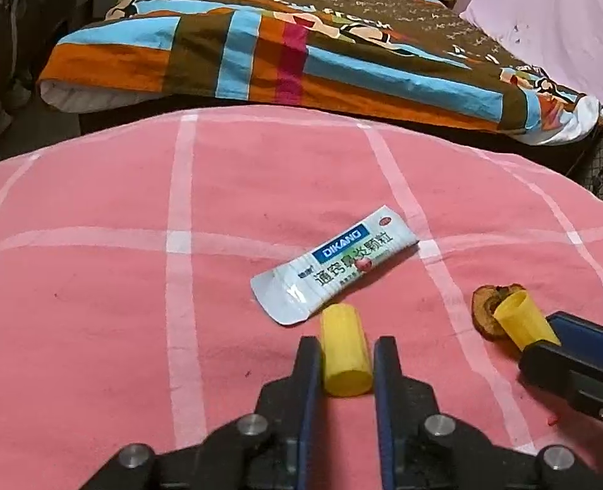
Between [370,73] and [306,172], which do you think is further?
[370,73]

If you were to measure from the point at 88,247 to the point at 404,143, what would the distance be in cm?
17.8

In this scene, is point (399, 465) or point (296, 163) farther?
point (296, 163)

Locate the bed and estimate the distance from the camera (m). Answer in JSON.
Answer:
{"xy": [287, 23], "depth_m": 0.524}

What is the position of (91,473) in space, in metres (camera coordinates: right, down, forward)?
(-0.059, 0.060, 0.080)

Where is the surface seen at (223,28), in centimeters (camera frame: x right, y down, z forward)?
(-11.5, -30.0, 47.3)

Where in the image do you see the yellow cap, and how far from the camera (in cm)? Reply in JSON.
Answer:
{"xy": [344, 358], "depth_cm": 11.3}

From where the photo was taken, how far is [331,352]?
11.7 cm

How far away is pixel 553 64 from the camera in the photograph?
113.9cm

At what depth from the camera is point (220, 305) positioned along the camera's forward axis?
5.03 inches

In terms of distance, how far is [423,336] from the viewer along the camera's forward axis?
0.135 metres

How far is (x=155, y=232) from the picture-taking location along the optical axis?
5.62 inches

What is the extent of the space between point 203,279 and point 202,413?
0.048m

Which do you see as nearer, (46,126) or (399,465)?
(399,465)

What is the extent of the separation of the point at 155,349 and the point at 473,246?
14.1cm

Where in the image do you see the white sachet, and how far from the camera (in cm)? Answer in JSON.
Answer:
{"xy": [335, 272], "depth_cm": 14.8}

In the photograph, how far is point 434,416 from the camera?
7.4cm

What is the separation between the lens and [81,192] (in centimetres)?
15.1

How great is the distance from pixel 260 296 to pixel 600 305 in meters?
0.171

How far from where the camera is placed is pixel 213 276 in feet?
0.443
